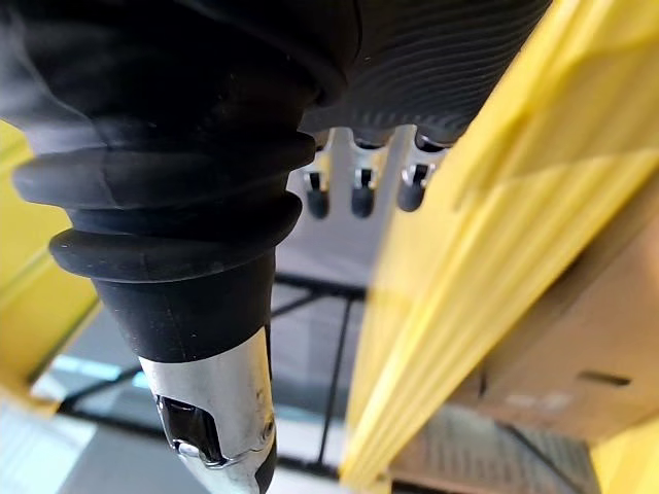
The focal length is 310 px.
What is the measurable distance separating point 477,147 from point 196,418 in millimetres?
153

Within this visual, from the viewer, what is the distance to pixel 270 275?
0.262 ft

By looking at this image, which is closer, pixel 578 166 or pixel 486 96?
pixel 486 96

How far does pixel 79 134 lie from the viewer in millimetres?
50

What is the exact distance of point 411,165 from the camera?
150 millimetres

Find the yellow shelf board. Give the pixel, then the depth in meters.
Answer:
[485,237], 0.176 meters

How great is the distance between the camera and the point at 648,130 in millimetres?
136

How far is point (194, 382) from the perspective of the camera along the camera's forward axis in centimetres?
7.8

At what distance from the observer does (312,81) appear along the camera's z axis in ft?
0.208

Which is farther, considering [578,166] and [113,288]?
[578,166]

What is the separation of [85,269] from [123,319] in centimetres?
1.5

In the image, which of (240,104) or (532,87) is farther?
(532,87)

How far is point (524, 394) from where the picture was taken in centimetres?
60.5

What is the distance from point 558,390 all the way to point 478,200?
61.4 centimetres

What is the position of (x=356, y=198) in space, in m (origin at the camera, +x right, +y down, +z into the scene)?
(0.021, -0.037, 0.188)

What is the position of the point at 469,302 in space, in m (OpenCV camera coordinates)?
(0.105, 0.030, 0.222)

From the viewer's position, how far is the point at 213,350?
76 mm

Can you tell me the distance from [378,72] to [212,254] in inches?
2.32
